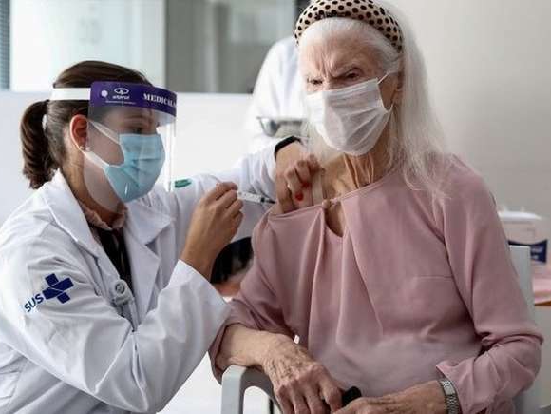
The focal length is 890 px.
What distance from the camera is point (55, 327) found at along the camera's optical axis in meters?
1.63

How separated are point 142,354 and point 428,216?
61 cm

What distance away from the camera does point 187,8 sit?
131 inches

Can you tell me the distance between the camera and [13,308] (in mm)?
1636

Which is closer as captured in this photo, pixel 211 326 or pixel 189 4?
pixel 211 326

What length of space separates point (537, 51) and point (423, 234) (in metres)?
1.53

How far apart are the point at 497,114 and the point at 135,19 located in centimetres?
139

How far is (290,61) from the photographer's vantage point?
3.08m

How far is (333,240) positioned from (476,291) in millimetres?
314

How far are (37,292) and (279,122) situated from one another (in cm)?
131

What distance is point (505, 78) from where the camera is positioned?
9.91 ft

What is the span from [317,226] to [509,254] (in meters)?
0.39

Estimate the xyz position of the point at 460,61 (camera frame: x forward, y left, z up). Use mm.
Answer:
(3032, -627, 494)

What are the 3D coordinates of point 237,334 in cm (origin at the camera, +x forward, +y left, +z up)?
(176, 7, -25)

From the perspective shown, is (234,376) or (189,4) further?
(189,4)

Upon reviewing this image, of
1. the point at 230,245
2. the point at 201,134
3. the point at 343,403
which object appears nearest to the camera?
the point at 343,403

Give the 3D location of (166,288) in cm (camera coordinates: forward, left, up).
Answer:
(172, 21, -16)

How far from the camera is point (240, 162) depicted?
2129mm

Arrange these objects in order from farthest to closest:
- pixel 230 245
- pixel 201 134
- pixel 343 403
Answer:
pixel 201 134, pixel 230 245, pixel 343 403

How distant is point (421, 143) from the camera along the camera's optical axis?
5.81 ft

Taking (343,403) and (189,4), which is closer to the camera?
(343,403)

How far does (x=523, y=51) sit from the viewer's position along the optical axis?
3007 millimetres

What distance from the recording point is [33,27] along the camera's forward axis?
3417 mm
